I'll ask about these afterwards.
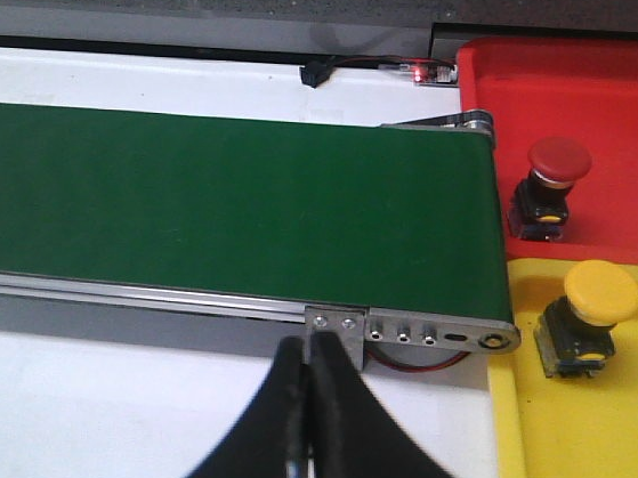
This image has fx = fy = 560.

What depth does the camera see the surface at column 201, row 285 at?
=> 310 mm
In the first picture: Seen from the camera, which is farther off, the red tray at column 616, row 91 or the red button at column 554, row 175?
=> the red tray
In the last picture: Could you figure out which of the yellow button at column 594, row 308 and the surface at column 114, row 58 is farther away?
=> the surface at column 114, row 58
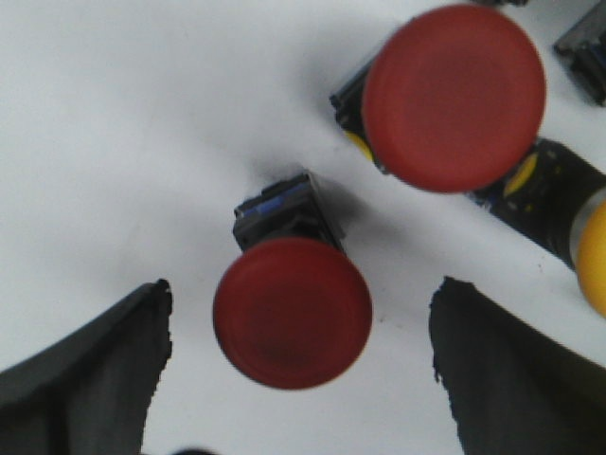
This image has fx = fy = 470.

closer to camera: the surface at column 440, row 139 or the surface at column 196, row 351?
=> the surface at column 440, row 139
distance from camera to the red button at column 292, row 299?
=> 108 mm
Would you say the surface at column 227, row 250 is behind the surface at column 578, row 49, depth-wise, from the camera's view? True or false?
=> true
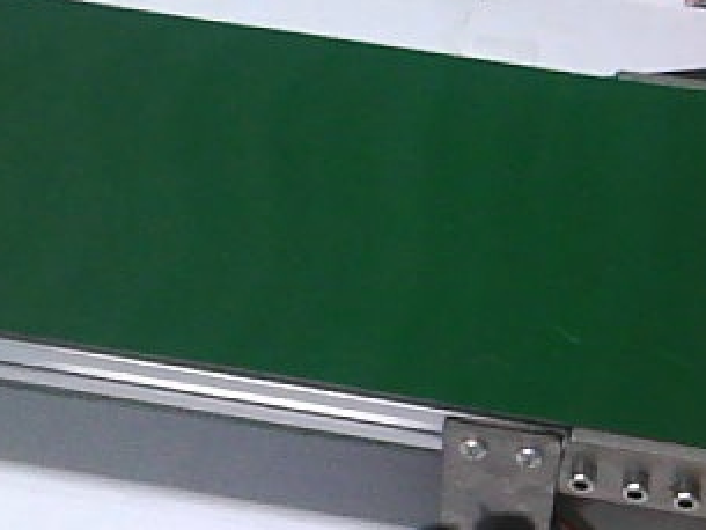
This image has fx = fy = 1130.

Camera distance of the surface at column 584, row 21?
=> 532 mm
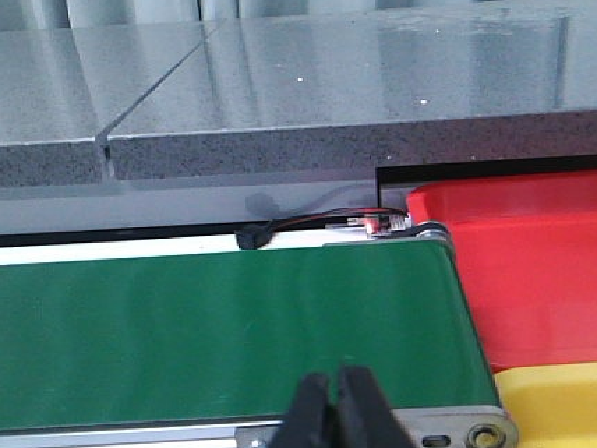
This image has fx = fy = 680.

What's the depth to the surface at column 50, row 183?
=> 574 mm
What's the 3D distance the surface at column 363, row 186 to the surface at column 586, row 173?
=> 179 mm
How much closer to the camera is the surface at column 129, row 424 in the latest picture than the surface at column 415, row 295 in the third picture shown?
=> 49 mm
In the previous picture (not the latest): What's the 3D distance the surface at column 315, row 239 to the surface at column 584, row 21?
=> 242 mm
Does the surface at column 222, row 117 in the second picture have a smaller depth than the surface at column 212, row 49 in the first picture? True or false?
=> true
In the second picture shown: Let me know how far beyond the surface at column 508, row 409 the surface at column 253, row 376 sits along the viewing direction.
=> 20 mm
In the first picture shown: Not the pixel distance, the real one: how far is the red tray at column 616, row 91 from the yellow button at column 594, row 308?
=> 305 mm
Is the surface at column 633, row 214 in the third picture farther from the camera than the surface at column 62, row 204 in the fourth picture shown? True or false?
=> false
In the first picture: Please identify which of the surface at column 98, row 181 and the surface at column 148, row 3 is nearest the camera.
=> the surface at column 98, row 181
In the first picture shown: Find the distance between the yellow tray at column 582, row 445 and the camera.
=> 315 mm
